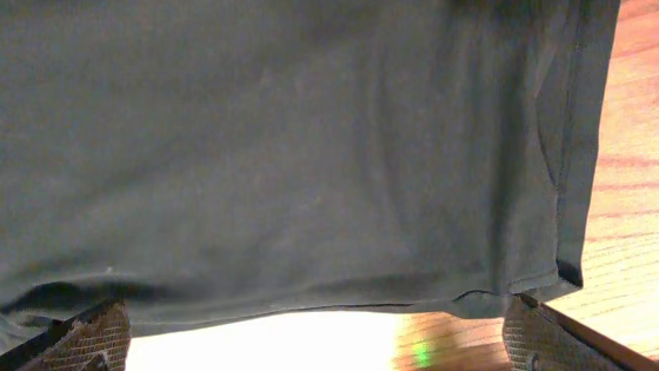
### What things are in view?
Dark cloth, wooden surface, two gripper fingertips, green light spot

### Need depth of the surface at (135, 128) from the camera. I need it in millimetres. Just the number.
222

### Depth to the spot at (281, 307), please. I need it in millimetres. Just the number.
264

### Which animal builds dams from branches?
A beaver

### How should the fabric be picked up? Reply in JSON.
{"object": "dark cloth", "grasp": "pinch a corner or edge", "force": "gentle but firm", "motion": "lift slowly"}

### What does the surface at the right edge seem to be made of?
It seems to be made of wood, with a visible grain.

